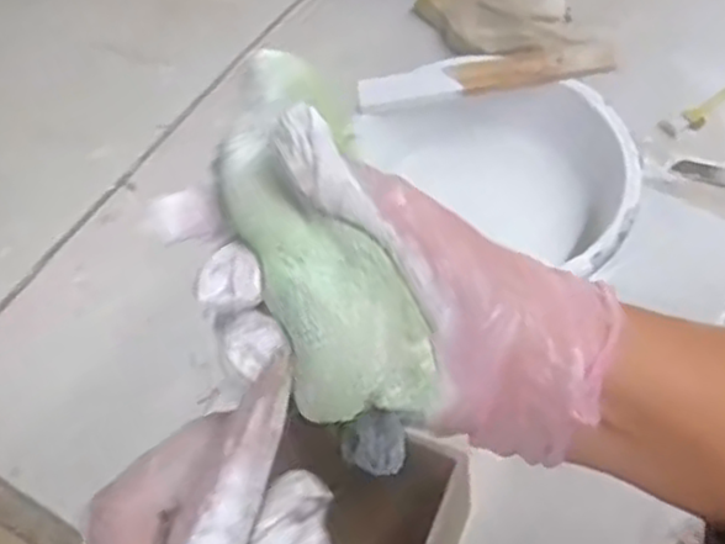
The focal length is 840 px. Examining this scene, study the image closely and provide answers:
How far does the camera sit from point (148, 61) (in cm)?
82.3

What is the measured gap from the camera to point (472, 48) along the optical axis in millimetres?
771

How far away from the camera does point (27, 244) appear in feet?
2.33

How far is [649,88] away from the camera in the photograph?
29.77 inches

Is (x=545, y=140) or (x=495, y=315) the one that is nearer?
(x=495, y=315)

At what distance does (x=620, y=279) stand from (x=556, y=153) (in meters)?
0.11

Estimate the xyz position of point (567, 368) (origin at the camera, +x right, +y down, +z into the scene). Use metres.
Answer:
(0.066, 0.031, 0.270)

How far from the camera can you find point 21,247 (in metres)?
0.71

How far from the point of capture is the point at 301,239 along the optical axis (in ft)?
0.85

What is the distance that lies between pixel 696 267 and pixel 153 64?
529 mm

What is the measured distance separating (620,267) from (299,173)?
46.4 centimetres

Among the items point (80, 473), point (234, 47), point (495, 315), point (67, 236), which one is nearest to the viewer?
point (495, 315)

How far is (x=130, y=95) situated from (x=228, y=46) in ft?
0.33

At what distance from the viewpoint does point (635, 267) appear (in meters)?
0.66

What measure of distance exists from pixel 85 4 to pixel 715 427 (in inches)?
32.78

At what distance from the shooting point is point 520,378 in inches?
10.81

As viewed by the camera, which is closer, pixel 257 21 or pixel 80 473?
pixel 80 473

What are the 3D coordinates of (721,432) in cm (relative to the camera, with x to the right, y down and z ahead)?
(11.9, 5.3, 27.3)

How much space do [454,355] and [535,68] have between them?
0.42m

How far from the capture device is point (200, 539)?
0.789 feet

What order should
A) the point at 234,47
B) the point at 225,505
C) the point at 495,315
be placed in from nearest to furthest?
the point at 225,505 < the point at 495,315 < the point at 234,47

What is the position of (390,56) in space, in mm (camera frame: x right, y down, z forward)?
(27, -209, 805)
